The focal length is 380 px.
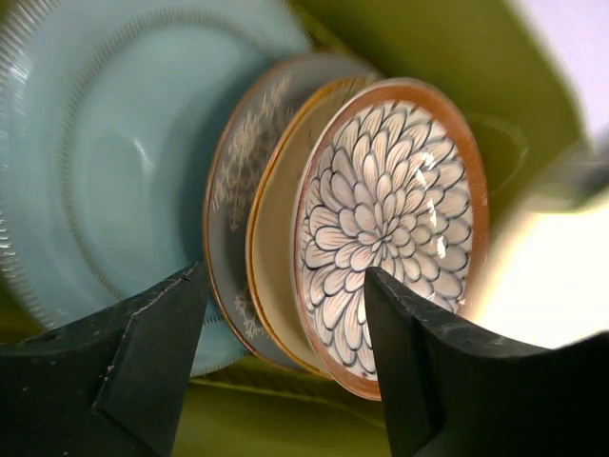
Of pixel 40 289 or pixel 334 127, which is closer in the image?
pixel 40 289

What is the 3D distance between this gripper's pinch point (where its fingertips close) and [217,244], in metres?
0.061

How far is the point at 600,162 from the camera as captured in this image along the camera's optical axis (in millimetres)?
262

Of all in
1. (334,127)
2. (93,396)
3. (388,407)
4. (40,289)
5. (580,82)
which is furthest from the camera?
(580,82)

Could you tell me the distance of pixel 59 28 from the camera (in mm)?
134

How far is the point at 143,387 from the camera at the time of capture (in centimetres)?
9.1

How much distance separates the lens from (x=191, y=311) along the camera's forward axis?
130 millimetres

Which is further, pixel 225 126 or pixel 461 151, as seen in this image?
pixel 461 151

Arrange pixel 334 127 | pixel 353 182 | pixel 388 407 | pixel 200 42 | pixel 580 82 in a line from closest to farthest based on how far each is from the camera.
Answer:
pixel 388 407, pixel 200 42, pixel 334 127, pixel 353 182, pixel 580 82

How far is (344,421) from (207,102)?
8.37 inches

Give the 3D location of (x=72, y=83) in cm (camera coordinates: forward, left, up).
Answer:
(14.0, 8.5, 5.6)

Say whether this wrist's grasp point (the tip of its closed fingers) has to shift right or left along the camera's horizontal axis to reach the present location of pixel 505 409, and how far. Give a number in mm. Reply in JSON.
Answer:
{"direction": "right", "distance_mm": 35}

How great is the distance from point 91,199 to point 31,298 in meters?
0.044

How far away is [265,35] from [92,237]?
138mm

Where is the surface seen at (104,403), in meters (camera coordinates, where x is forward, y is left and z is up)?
(0.073, 0.038, -0.034)

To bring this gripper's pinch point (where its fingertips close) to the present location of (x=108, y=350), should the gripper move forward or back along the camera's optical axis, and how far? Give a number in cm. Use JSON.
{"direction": "back", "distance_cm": 7.5}

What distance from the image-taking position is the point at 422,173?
28.0 centimetres

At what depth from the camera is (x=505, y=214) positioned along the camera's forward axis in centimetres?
31.0

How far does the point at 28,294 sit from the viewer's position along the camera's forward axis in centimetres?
13.8

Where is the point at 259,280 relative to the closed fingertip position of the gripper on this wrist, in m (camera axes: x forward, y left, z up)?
(0.046, 0.015, -0.008)

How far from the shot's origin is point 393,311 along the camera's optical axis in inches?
4.03

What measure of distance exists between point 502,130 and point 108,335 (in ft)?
1.043

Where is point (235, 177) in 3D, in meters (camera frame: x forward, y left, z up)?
(0.200, 0.033, 0.029)

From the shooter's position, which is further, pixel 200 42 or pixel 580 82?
pixel 580 82

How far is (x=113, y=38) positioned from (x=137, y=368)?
13.1cm

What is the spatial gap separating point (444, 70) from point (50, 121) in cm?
25.1

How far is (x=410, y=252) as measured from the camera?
285 mm
